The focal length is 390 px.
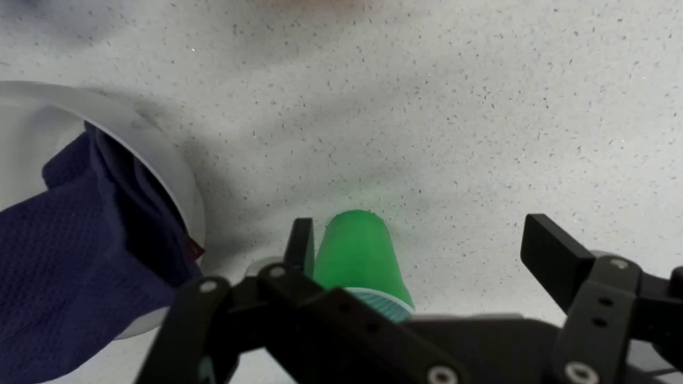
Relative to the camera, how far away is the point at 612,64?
0.27 metres

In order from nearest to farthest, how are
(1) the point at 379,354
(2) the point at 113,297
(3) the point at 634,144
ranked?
(1) the point at 379,354
(2) the point at 113,297
(3) the point at 634,144

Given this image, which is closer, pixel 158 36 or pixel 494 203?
pixel 158 36

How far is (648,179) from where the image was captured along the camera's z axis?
1.015 feet

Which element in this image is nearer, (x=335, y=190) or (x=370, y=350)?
(x=370, y=350)

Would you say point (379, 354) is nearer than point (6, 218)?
Yes

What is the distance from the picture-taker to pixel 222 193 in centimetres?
33.7

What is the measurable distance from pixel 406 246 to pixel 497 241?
0.08 meters

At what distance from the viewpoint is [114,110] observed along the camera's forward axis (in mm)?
245

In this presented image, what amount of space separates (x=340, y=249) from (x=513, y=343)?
178 mm

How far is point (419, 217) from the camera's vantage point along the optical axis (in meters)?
0.34

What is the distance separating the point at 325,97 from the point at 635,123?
23.0 cm

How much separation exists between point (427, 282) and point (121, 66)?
0.31m

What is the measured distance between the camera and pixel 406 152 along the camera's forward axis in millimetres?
311

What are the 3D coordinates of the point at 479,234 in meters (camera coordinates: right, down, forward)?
(0.118, 0.037, 0.341)

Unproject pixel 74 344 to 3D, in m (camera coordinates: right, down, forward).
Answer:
(-0.184, 0.104, 0.268)

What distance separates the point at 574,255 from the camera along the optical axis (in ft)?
0.41

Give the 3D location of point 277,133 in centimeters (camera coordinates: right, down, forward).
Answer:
(-5.2, -4.7, 30.9)

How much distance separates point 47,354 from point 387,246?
247mm

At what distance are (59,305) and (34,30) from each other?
0.20 meters

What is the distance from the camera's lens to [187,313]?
0.10 metres

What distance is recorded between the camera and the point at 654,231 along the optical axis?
0.33 m

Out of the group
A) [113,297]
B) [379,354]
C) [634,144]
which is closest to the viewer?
[379,354]
